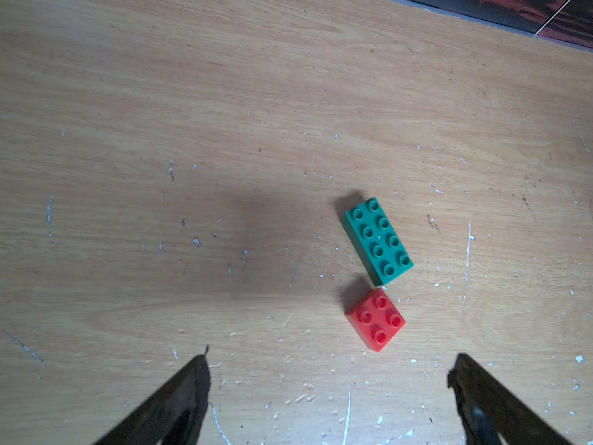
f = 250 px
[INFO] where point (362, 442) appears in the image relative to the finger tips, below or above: below
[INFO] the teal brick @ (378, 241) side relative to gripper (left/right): right
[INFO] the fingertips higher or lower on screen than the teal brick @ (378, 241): lower
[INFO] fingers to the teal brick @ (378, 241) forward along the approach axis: 11.7 cm
